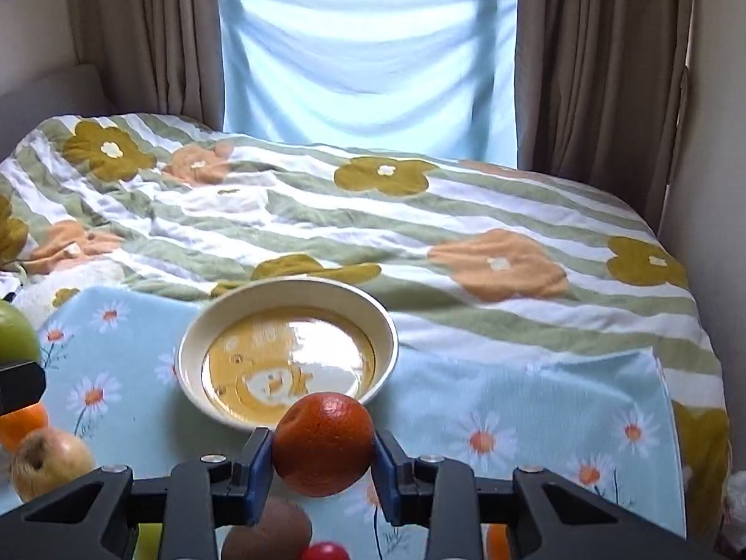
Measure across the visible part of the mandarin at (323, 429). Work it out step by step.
Physical size ≈ 3.2 cm
Endpoints: (323, 392), (323, 497)
Size in pixels = 497 - 392 = 105 px
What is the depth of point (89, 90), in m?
1.478
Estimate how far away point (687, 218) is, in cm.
96.2
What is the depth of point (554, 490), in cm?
7.9
